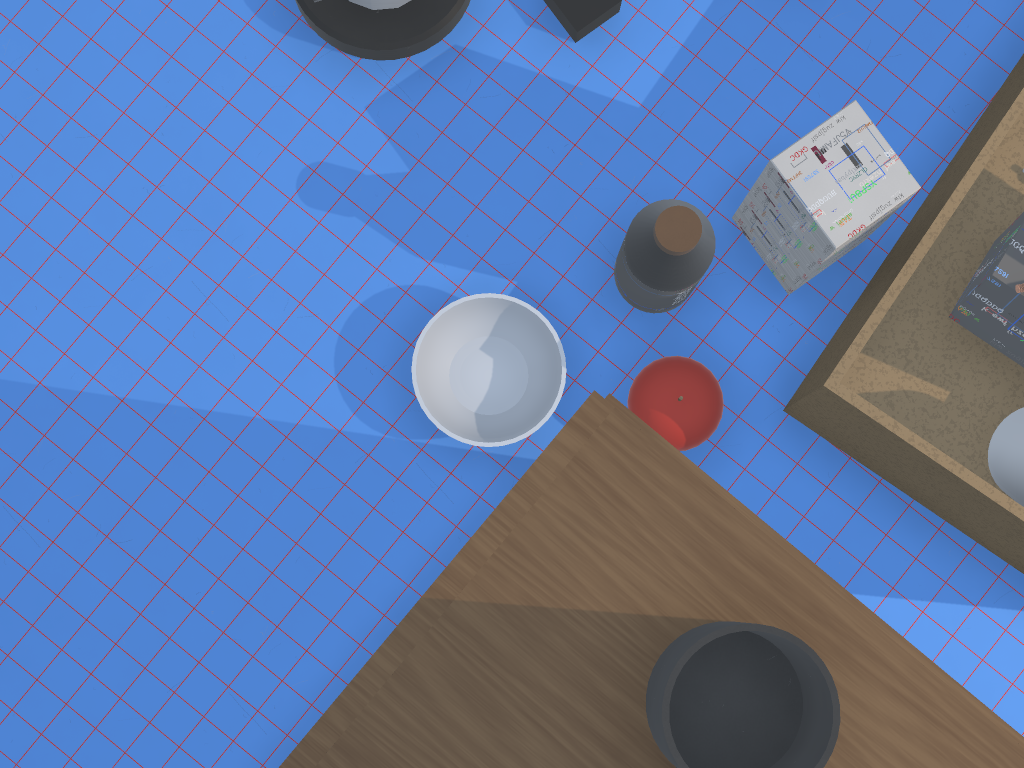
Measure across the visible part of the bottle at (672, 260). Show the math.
True span ≈ 5.7 cm
Opposite edges: (625, 237), (702, 275)
Span in the image = √((702 - 625)² + (275 - 237)²) = 86 px
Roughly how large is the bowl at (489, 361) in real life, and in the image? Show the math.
True span ≈ 10.7 cm
Opposite edges: (489, 293), (489, 446)
Span in the image = 446 - 293 = 153 px
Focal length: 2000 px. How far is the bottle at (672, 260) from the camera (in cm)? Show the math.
Depth = focal length · true span / span in the image = 2000 · 5.7 / 86 = 132.6 cm
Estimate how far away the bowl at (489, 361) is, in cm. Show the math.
Depth = focal length · true span / span in the image = 2000 · 10.7 / 153 = 139.9 cm
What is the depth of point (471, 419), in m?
1.418
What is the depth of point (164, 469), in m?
1.420
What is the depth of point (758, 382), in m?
1.434
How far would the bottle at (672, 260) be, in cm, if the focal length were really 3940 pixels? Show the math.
Depth = focal length · true span / span in the image = 3940 · 5.7 / 86 = 261.1 cm
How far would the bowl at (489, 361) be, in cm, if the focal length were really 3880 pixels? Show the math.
Depth = focal length · true span / span in the image = 3880 · 10.7 / 153 = 271.3 cm
